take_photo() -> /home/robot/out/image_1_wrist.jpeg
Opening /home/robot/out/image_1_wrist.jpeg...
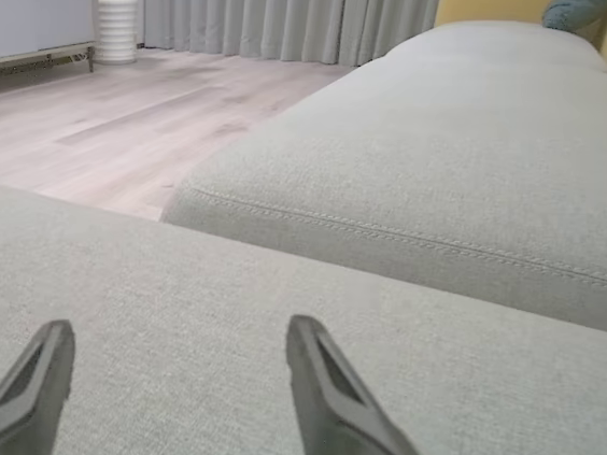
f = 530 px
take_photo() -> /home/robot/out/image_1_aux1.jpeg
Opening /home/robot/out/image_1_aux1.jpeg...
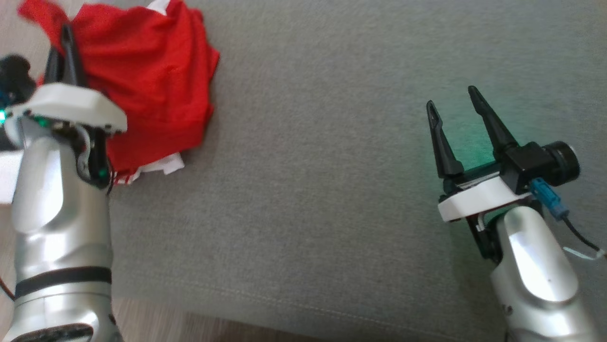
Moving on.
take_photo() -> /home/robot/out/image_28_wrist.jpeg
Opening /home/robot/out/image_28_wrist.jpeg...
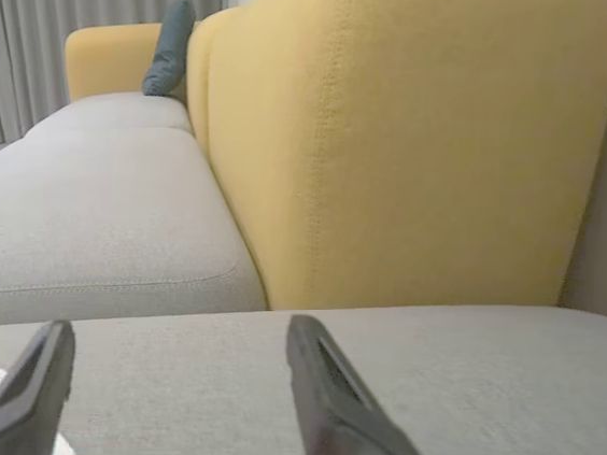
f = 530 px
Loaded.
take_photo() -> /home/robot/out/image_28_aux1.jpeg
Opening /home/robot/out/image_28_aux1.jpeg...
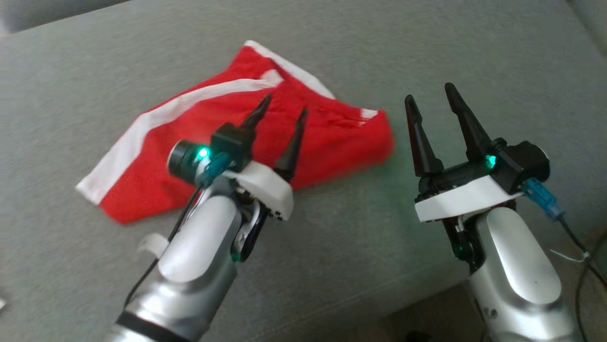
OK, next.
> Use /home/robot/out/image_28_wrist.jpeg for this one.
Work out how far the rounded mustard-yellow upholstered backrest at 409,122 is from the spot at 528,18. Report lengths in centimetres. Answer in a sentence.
Going straight from the rounded mustard-yellow upholstered backrest at 409,122 to the spot at 528,18 covers 12.8cm.
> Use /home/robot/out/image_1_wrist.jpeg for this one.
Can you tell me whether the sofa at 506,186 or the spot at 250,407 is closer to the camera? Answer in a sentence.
Between the sofa at 506,186 and the spot at 250,407, the lens is nearest to the spot at 250,407.
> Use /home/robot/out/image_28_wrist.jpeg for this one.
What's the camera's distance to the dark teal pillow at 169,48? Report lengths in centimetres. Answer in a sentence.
The camera sees the dark teal pillow at 169,48 at a depth of 233.2cm.
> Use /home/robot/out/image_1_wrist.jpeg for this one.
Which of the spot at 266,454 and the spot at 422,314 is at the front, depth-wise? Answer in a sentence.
Comparing how far the spot at 266,454 and the spot at 422,314 are from the camera, the nearer is the spot at 266,454.
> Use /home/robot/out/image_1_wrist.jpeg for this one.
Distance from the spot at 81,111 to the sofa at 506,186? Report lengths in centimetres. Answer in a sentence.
The Euclidean distance from the sofa at 506,186 to the spot at 81,111 measures 202.1cm.
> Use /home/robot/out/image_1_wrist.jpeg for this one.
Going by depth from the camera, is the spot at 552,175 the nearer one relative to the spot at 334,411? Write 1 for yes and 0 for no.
0
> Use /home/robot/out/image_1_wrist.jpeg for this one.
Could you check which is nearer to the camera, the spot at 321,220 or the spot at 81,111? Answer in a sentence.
Of the spot at 321,220 and the spot at 81,111, the shallower in depth is the spot at 321,220.
